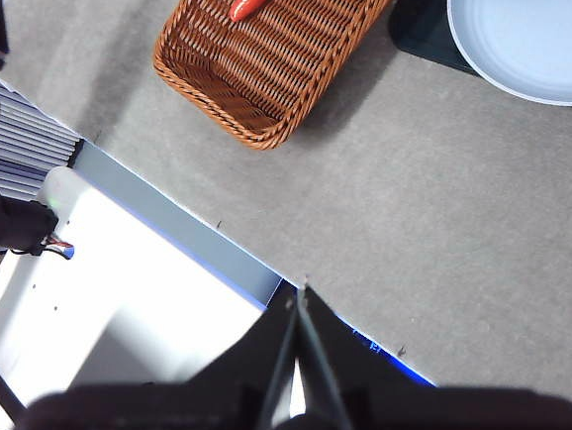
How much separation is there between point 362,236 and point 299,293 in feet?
0.907

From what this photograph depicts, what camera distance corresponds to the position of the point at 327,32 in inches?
16.94

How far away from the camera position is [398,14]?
40.9 cm

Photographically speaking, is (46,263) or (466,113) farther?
(46,263)

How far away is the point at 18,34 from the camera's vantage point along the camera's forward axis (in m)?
0.672

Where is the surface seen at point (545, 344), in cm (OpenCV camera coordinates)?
(18.9, 9.4, 32.1)

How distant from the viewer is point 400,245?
1.241 feet

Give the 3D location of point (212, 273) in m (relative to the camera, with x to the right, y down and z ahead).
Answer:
(-0.079, 0.063, 0.479)

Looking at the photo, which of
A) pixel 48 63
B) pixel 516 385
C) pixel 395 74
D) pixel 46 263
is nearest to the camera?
pixel 516 385

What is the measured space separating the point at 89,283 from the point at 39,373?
12.9 cm

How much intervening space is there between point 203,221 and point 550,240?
1.044 ft

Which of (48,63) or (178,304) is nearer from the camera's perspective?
(178,304)

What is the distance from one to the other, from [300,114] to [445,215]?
0.147m

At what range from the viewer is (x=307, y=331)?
0.343 ft

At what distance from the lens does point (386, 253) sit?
0.382 meters

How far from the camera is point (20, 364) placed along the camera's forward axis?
57.3 centimetres

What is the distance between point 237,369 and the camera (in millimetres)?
84

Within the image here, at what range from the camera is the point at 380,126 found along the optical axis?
0.403 meters

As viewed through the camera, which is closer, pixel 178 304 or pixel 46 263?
pixel 178 304

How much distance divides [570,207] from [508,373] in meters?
0.131

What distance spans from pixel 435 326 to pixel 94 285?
394mm

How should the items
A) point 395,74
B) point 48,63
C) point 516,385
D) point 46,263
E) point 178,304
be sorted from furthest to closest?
point 48,63 > point 46,263 > point 178,304 > point 395,74 > point 516,385

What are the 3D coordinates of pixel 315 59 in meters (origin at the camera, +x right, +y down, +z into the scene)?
(0.028, -0.150, 0.432)
